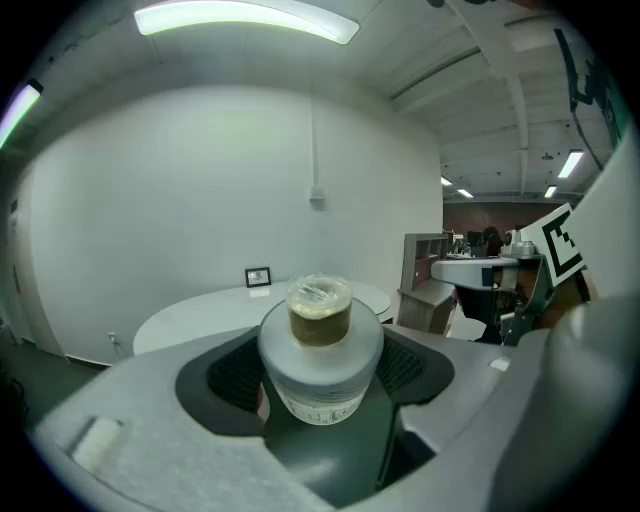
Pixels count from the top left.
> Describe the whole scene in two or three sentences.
A gripper with dark textured pads holds a whitish, translucent container in the foreground. Behind it are a rounded white table with a small black frame on it and a plain white wall. To the right, the room opens onto desks and shelving under ceiling lights, with a black-and-white square marker nearby.
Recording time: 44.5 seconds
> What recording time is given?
44.5 seconds
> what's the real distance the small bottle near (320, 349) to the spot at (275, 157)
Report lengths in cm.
about 108.2 centimeters
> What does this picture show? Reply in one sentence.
A wide-angle gripper camera view shows a pale container with a brownish-gold band and clear plastic on its top, held between dark jaws in an office-like room.
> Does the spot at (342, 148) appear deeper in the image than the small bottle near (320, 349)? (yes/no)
yes
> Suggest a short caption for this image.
Gripper holding a container in an office
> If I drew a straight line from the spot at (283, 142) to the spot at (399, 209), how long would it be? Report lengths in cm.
about 120.5 centimeters
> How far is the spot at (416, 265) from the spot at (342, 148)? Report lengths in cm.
about 133.5 centimeters
